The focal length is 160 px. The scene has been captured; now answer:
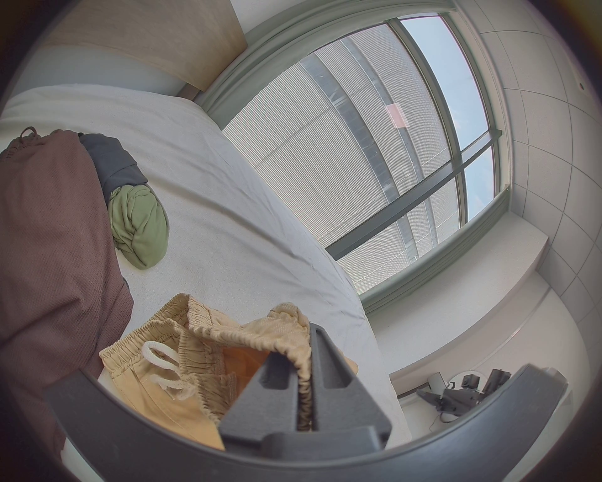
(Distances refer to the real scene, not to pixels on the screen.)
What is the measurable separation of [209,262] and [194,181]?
0.238 metres

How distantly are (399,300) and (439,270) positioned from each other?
0.632m

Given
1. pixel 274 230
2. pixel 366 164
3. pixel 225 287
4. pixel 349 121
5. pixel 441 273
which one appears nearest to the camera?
pixel 225 287

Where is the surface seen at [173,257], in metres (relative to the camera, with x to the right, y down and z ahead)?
(-0.211, 0.026, 0.229)

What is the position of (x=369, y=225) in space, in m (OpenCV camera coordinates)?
(0.627, -0.150, 1.416)

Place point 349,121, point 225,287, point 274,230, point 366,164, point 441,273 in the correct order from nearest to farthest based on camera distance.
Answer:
point 225,287 → point 274,230 → point 349,121 → point 366,164 → point 441,273

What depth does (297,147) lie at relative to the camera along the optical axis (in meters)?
1.072

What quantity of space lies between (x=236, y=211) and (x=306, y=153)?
2.833ft

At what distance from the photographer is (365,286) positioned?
5.855 ft

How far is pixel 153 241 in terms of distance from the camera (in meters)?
0.181

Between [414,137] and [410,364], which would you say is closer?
[414,137]

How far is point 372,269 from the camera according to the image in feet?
5.524

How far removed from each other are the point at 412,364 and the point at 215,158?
2.412 m

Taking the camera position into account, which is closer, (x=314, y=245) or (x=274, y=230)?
(x=274, y=230)

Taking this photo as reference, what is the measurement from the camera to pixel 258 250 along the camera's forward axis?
468mm

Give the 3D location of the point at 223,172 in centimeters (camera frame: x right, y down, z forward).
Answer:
(-29.4, -26.3, 55.3)

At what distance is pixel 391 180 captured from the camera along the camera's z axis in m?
1.277

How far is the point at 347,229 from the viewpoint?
1.494 metres

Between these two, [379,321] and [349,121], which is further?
[379,321]

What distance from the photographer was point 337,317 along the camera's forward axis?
680mm

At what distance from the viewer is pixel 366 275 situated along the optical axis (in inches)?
67.46

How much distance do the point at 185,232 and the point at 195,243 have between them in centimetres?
2.9

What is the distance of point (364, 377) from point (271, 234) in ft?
2.234
